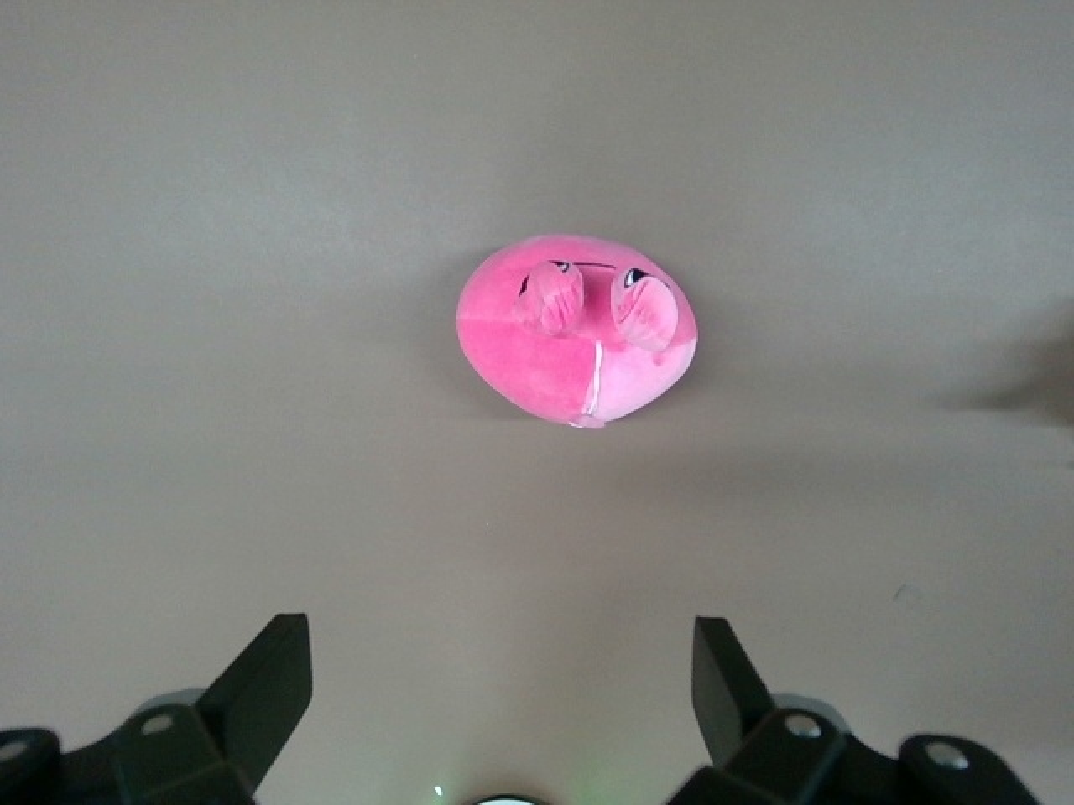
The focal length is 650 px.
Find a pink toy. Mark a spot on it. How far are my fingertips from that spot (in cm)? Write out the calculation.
Where the fingertips would meet: pixel (501, 655), depth ≈ 16.4 cm
Pink toy: pixel (576, 326), depth ≈ 45.9 cm
Ahead = object depth - fingertip depth = 45.9 - 16.4 = 29.5 cm
Right of the fingertips ≈ 3.4 cm
Down from the fingertips ≈ -12.1 cm
Straight-line distance = sqrt(ahead^2 + right^2 + down^2) = sqrt(29.5^2 + 3.4^2 + (-12.1)^2) = 32.1 cm
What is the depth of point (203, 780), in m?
0.086
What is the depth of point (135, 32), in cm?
54.8
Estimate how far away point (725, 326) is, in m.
0.591
